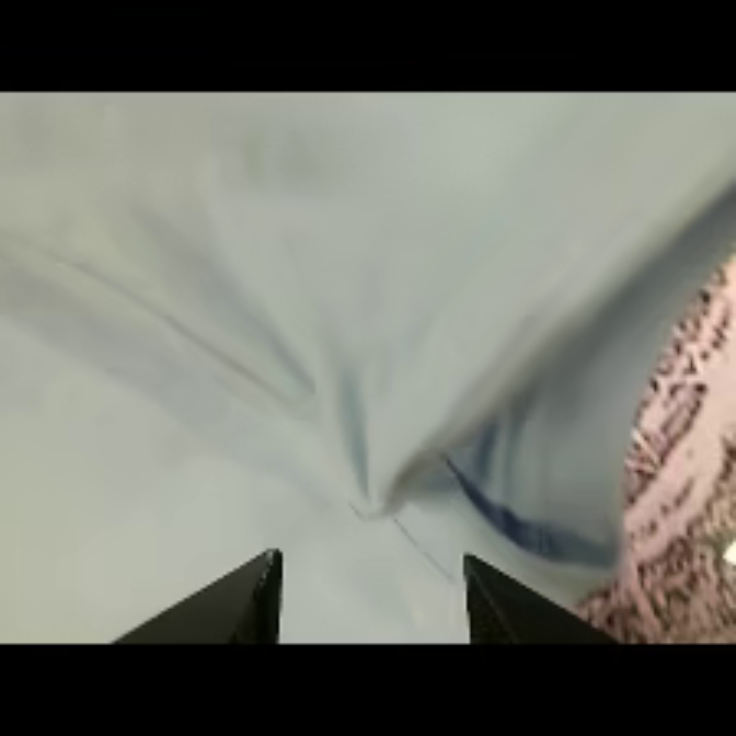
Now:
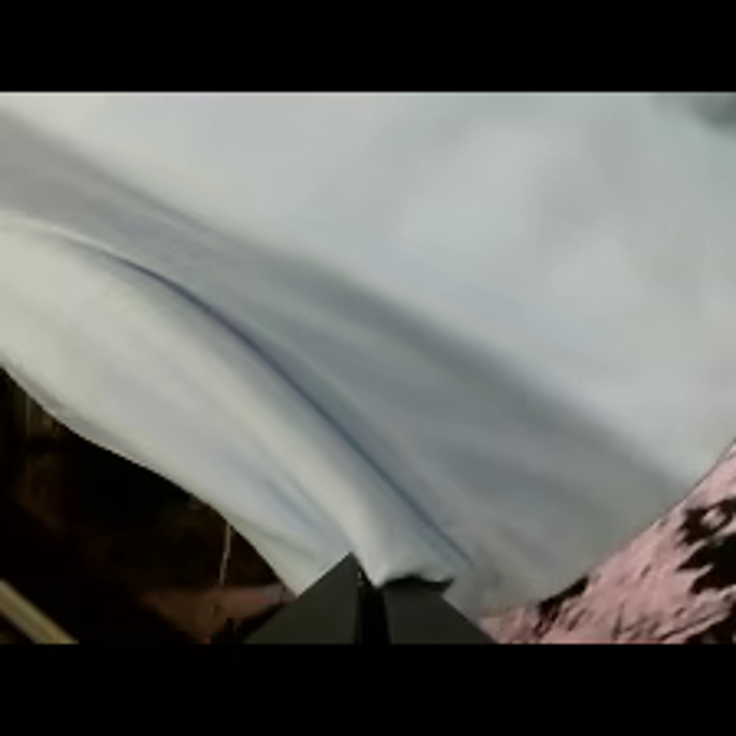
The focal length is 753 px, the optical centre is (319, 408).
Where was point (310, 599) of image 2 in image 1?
on the gripper
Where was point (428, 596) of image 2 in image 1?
on the gripper
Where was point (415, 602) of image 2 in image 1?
on the gripper
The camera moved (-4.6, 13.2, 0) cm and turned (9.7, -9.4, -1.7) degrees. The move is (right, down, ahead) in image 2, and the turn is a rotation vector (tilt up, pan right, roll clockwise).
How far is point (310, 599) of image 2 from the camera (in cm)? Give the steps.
In image 1: it moves with the camera, so can't triangulate
Depth ≈ 13.1 cm
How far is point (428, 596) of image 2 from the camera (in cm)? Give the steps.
In image 1: it moves with the camera, so can't triangulate
Depth ≈ 13.3 cm
